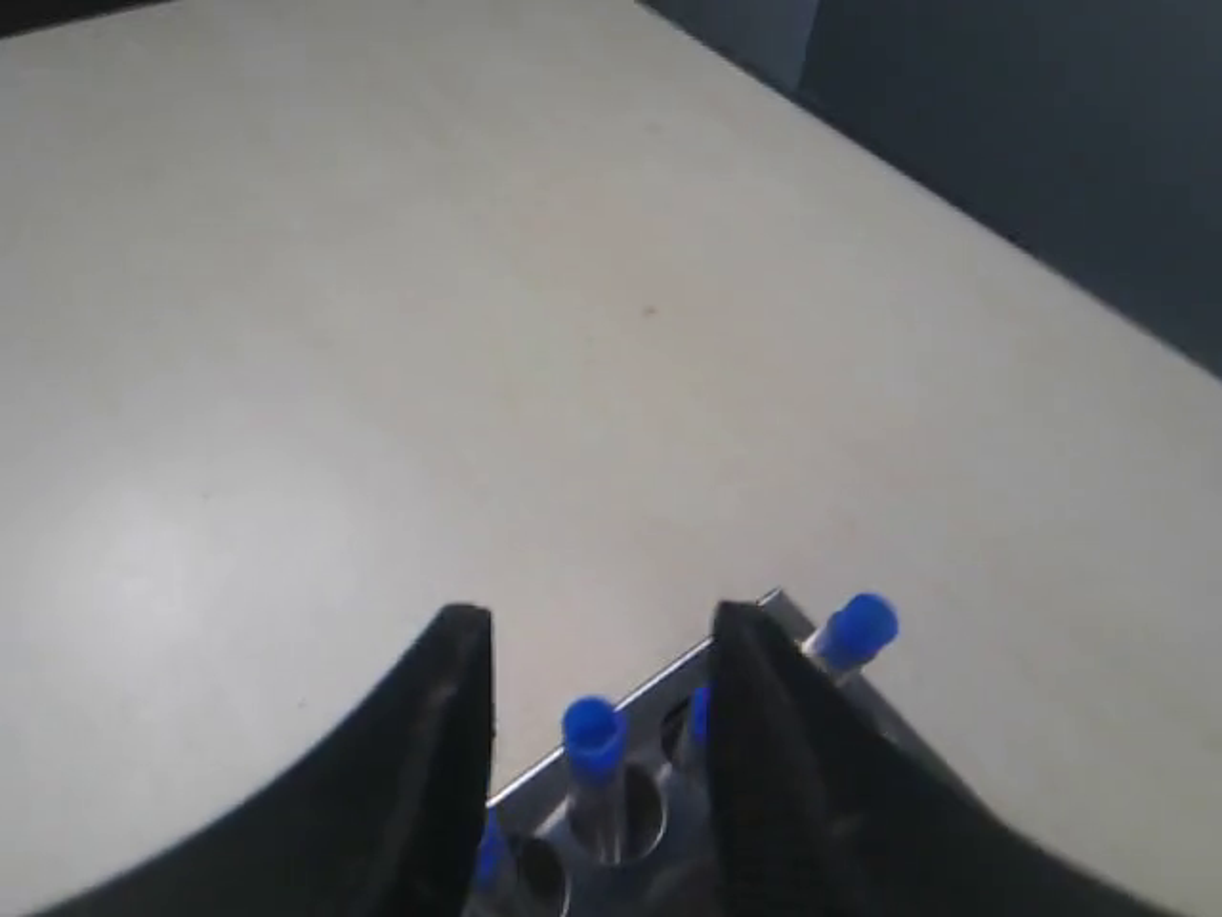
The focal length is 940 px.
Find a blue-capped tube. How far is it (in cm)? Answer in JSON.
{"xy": [592, 726], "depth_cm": 18.2}
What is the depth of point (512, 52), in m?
0.613
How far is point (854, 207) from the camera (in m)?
0.525
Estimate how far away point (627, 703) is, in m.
0.226
